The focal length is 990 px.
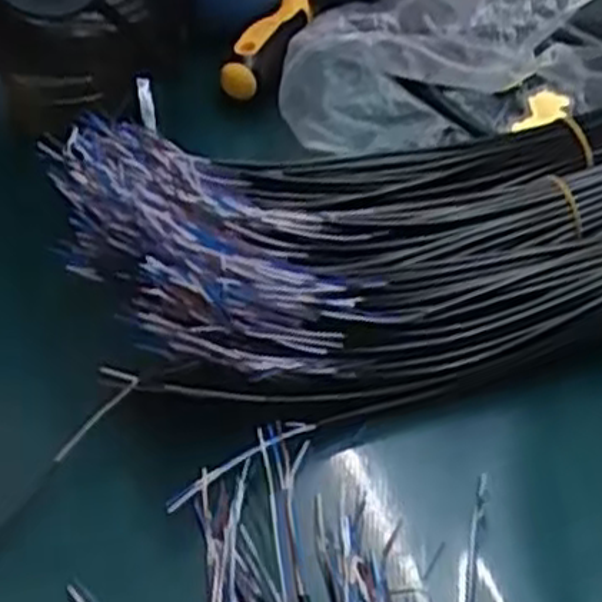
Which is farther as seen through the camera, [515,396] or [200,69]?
[200,69]

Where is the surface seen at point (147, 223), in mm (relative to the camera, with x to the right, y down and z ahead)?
(-54, -27, 351)

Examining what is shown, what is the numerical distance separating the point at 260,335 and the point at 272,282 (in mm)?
20

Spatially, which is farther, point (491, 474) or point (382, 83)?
point (382, 83)

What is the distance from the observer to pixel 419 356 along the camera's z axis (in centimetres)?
35.4

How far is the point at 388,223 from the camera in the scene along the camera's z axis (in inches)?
15.24

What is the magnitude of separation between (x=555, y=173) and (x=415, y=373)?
4.33 inches

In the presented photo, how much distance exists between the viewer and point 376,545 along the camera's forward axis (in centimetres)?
31.8

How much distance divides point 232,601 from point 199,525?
3.3 centimetres

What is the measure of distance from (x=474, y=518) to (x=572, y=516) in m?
0.036

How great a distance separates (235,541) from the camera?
0.321 metres

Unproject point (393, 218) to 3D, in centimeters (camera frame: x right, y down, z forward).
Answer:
(3.7, -3.3, 38.9)

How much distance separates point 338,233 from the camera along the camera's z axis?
0.380m

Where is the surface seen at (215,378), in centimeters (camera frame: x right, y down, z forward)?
(-2.9, 2.6, 33.5)

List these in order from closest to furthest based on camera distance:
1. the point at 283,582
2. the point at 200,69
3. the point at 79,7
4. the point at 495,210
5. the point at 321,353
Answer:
the point at 283,582, the point at 321,353, the point at 495,210, the point at 79,7, the point at 200,69

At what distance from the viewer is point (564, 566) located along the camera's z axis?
0.317 m

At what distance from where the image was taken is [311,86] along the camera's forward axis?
46.4cm

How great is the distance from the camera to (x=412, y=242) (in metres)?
0.382

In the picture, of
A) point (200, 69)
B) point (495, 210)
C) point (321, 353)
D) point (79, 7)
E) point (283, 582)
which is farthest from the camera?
point (200, 69)

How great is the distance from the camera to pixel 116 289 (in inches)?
13.21

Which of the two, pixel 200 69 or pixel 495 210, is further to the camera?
pixel 200 69

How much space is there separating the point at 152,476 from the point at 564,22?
27.2cm

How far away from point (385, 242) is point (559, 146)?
90 millimetres
